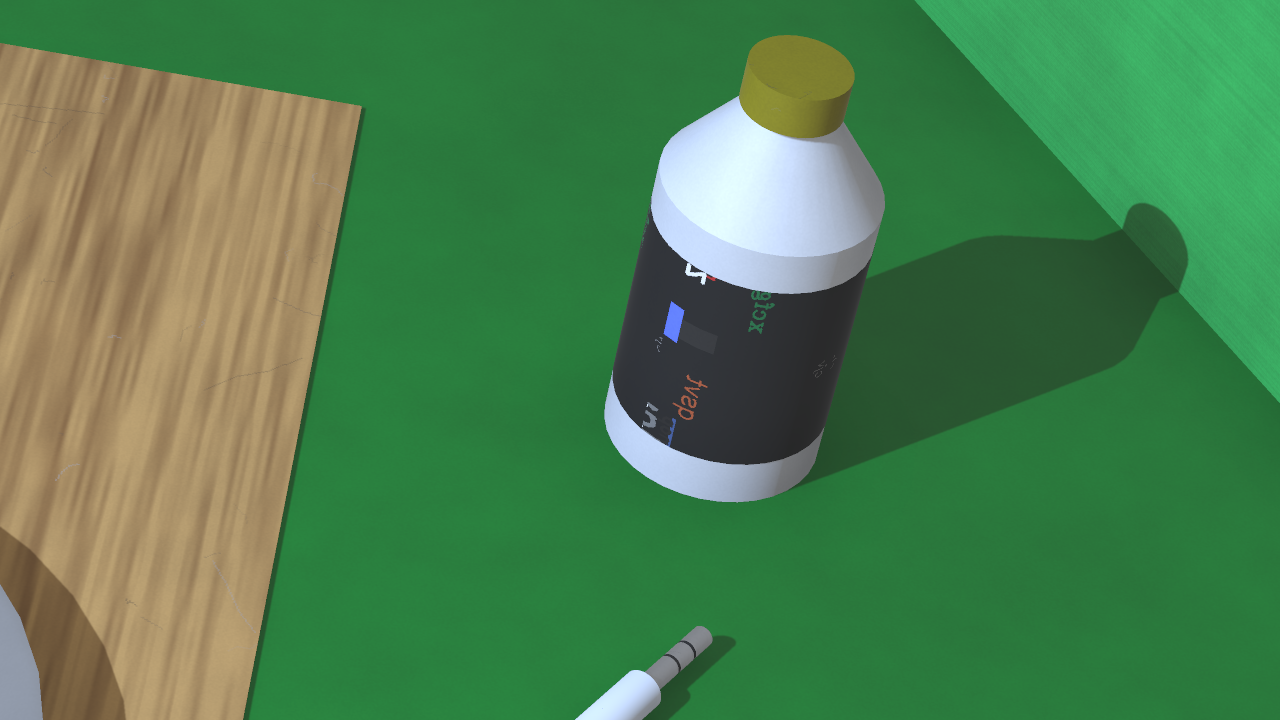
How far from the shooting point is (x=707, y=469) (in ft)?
3.510

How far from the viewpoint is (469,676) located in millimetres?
1006

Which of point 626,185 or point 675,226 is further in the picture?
point 626,185

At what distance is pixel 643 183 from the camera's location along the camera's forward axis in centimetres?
118.8

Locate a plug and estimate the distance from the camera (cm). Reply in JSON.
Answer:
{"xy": [647, 684], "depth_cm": 99.9}

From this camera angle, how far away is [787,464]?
42.43 inches

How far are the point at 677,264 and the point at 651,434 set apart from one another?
0.061 meters

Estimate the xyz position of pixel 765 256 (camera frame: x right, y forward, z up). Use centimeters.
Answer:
(3.5, 101.9, 2.9)

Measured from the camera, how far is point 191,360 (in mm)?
1082

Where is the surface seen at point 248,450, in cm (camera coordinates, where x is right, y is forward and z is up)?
(-11.2, 105.7, -2.6)

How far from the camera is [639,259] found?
1058 mm

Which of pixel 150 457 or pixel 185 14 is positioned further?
pixel 185 14

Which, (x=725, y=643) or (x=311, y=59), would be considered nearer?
(x=725, y=643)

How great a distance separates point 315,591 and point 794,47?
7.90 inches

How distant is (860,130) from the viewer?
123.1 centimetres

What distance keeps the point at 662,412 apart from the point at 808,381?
0.142ft

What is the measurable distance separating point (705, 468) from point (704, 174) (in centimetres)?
9.5

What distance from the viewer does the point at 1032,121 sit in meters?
1.247
